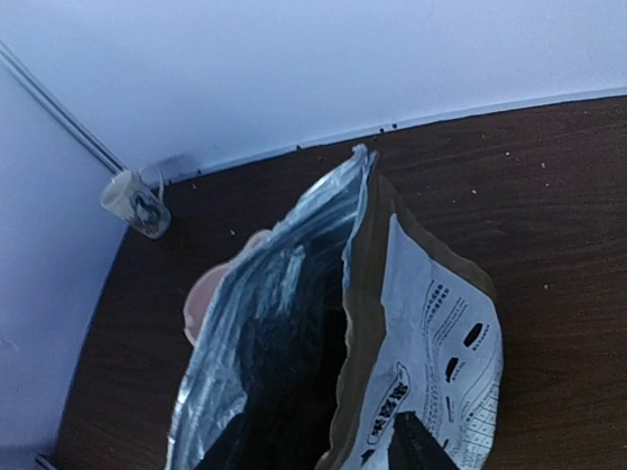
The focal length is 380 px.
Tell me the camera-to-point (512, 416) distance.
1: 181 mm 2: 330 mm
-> 2
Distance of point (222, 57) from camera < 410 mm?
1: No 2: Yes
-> 1
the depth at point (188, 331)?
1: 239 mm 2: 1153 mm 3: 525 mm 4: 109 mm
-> 3
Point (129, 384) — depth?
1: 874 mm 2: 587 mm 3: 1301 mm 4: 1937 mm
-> 2
